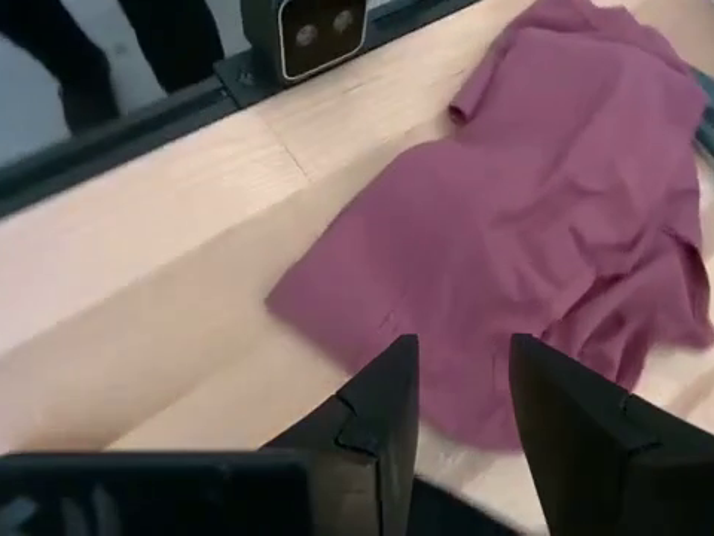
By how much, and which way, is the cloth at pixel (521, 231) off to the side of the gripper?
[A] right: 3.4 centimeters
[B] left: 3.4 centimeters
A
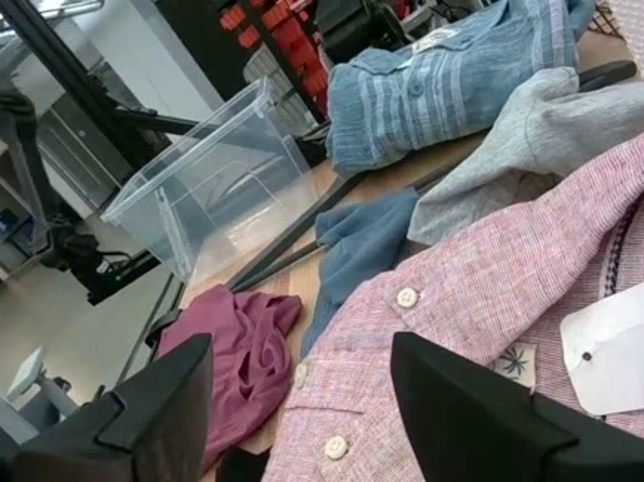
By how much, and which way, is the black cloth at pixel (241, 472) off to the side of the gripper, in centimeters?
Left: 1.9 centimeters
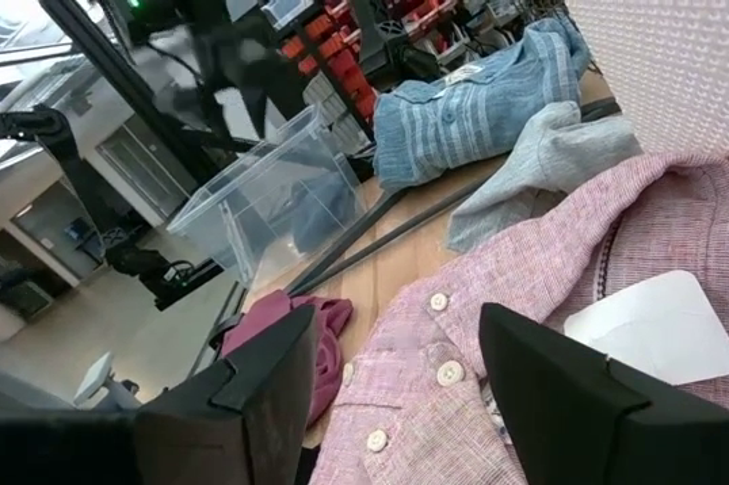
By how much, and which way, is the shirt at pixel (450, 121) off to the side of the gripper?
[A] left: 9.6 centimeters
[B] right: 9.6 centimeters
B
